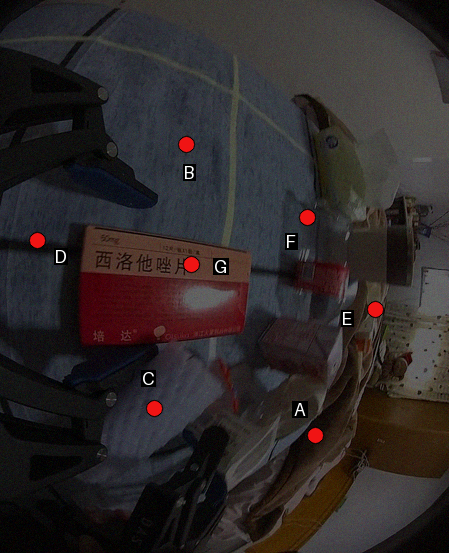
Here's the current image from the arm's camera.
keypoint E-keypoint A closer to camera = keypoint A
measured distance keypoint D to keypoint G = 3.4 inches
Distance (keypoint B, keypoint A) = 30.4 inches
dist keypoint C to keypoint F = 9.5 inches
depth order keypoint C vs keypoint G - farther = keypoint G
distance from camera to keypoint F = 9.0 inches
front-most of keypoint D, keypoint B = keypoint D
